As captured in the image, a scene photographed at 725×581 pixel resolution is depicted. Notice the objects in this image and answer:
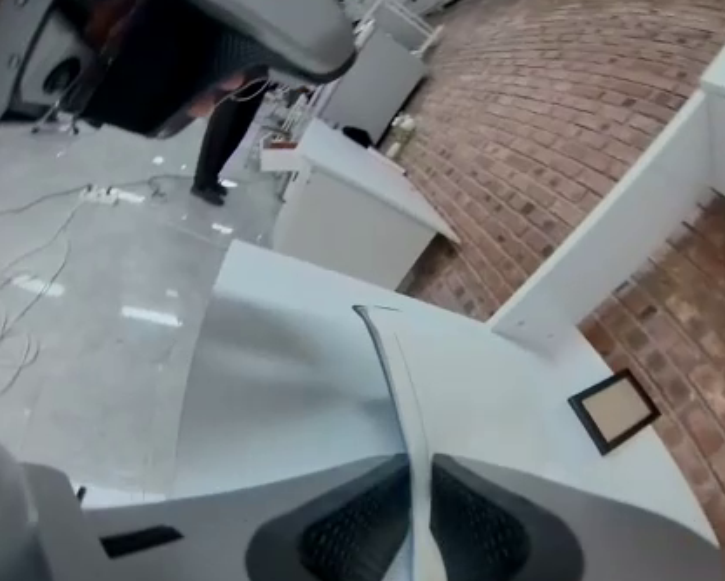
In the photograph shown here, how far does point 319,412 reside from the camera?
15.7cm

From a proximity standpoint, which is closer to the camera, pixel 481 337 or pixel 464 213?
pixel 481 337

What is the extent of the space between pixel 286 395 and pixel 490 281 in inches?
29.14

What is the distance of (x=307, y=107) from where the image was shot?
6.839 ft

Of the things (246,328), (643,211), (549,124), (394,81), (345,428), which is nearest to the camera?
(345,428)

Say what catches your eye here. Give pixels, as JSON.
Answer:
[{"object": "book", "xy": [399, 403]}]

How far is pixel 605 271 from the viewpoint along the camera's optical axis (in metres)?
0.326

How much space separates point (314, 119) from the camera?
1394 millimetres

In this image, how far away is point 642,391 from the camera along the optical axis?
269 mm

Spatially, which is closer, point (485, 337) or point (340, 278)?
point (340, 278)

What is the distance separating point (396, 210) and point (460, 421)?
2.292 feet

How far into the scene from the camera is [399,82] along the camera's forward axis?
1.689 meters

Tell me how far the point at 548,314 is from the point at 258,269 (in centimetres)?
43.2

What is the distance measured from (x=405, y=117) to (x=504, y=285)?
54.28 inches

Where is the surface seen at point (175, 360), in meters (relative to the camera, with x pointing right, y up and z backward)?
(-0.633, -0.210, -0.799)

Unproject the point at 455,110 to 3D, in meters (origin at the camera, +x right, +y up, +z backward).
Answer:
(0.451, 0.979, -1.229)

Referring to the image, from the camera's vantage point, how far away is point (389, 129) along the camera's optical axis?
1.898 metres

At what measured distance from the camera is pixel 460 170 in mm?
1046
